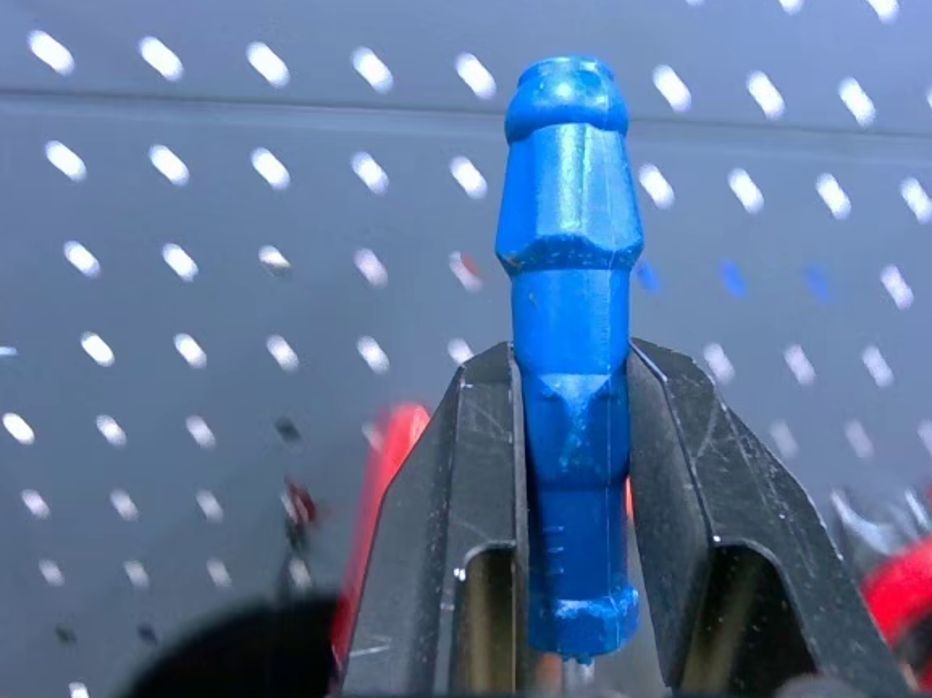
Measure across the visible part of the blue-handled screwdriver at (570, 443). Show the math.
Physical size ≈ 8.9 cm
Opposite edges: (570, 58), (570, 655)
Size in the image = 655 - 58 = 597 px
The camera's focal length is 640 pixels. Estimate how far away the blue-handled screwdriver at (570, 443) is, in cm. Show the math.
Distance from the camera = focal length * physical size / size in the image = 640 * 8.9 / 597 = 9.5 cm
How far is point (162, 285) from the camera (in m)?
0.18
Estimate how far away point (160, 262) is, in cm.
17.6
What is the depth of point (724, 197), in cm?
18.2
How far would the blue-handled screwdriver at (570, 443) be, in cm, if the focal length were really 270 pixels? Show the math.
Distance from the camera = focal length * physical size / size in the image = 270 * 8.9 / 597 = 4.0 cm
